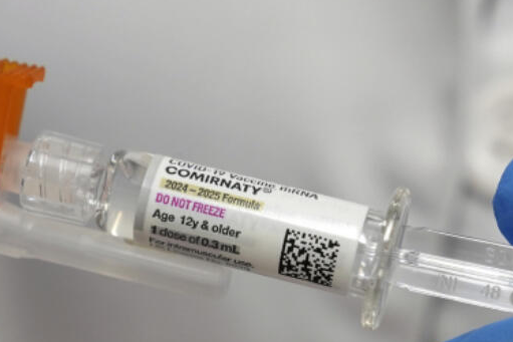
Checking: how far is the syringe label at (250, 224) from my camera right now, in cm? About 15.1 cm from the camera.
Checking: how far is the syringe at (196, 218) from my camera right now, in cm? About 15.4 cm from the camera.
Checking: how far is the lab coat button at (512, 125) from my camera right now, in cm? About 17.7 cm from the camera.
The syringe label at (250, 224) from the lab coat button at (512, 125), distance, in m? Close to 0.048 m.
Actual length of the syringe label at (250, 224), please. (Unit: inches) Around 1.1 in, longest side.
